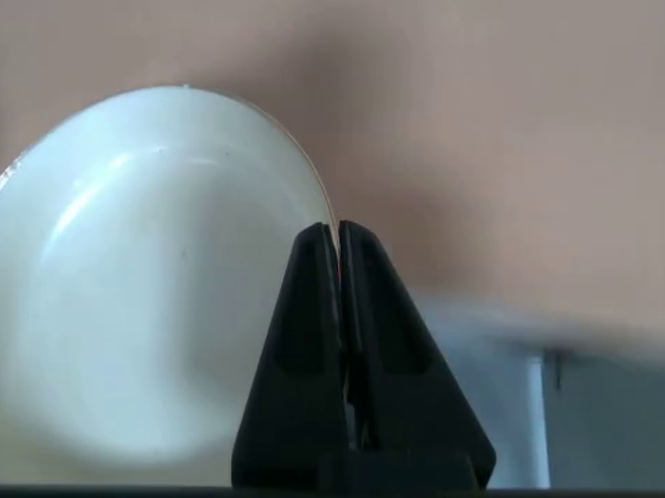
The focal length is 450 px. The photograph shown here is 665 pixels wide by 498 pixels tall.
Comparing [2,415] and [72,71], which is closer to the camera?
[2,415]

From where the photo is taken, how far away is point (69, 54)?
0.329m

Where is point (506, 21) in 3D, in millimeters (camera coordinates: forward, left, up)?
(250, -93, 123)

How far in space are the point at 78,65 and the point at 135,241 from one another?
23.0cm

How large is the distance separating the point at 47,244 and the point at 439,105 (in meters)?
0.198

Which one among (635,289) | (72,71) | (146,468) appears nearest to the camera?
(146,468)

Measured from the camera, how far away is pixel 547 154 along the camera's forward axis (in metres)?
0.222

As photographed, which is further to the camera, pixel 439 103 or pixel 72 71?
pixel 72 71

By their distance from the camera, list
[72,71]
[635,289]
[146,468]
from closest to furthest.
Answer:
[146,468] → [635,289] → [72,71]

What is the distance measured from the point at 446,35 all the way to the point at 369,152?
8.2 centimetres

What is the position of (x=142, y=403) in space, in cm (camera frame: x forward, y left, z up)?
(15.8, 6.8, -5.5)

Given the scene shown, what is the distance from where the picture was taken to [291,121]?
0.261m

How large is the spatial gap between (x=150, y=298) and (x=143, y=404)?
3.8cm

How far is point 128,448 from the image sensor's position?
15.3 centimetres

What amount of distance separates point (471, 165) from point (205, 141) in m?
0.131

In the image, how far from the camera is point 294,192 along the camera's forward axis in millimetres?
156

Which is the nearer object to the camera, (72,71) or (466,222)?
(466,222)

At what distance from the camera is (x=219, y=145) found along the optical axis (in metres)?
0.169

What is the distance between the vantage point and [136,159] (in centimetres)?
17.6

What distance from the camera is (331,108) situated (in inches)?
10.16

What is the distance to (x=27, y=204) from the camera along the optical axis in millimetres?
169

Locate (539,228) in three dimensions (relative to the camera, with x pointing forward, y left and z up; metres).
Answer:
(0.213, -0.093, 0.009)

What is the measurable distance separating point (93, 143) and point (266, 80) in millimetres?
132
